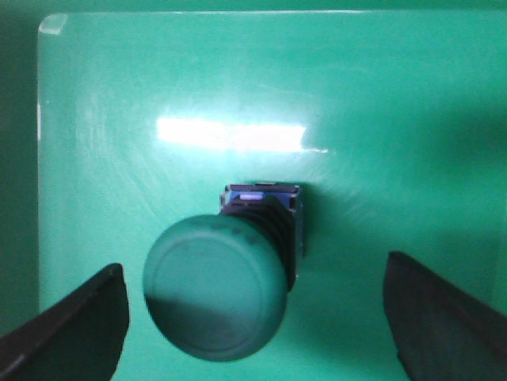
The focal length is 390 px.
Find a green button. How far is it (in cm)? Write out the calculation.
Location: (215, 279)
Opposite edges: (215, 215), (215, 360)
Apparent size = 360 − 215 = 145 px
Physical size ≈ 3.5 cm
Depth = focal length × physical size ÷ apparent size = 390 × 3.5 ÷ 145 = 9.4 cm
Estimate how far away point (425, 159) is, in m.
0.159
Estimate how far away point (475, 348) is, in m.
0.073
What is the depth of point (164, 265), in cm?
9.7
